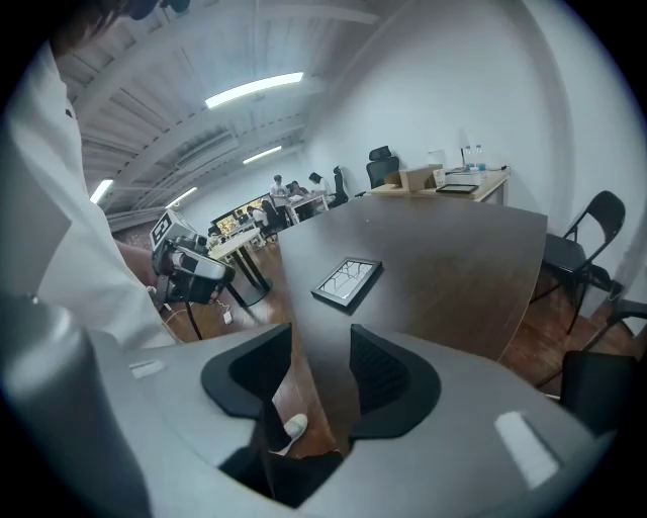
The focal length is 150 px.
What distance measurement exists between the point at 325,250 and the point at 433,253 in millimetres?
330

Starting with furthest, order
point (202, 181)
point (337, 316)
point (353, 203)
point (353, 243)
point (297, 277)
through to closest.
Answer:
point (202, 181) > point (353, 203) > point (353, 243) > point (297, 277) > point (337, 316)

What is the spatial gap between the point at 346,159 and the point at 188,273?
315.6cm

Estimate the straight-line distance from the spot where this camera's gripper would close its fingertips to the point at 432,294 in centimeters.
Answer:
22.8

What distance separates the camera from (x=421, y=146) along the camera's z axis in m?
1.241

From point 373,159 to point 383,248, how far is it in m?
1.991

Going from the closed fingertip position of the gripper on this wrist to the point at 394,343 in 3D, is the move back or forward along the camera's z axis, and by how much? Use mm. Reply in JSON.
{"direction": "back", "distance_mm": 40}

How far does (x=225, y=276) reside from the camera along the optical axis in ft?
0.635

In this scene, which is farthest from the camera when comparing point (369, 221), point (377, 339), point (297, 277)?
point (369, 221)

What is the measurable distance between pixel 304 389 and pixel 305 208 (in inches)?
124.83

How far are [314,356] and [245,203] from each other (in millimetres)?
5220

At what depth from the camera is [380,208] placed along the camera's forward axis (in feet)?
2.369

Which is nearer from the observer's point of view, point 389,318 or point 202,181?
point 389,318

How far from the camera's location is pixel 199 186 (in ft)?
12.431

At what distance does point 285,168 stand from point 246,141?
5.216ft

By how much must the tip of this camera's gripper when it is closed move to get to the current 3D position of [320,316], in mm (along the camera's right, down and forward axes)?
(0, 60, 175)

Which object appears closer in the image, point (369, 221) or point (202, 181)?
point (369, 221)

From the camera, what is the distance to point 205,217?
13.486 feet

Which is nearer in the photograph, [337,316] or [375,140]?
[337,316]

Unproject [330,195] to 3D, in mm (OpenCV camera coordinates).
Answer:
(119, -1297, 3099)

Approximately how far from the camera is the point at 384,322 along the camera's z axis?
0.226 metres

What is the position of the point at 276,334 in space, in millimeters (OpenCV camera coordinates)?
(-27, 44, 80)

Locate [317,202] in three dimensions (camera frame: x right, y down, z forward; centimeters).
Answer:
(-13.9, -115.8, 315.2)

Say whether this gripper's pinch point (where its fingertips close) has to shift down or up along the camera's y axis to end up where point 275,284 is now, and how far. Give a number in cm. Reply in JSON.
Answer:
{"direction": "down", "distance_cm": 29.9}

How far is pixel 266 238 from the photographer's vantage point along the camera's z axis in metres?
4.095

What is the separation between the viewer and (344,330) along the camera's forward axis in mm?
238

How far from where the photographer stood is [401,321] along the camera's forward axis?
0.215m
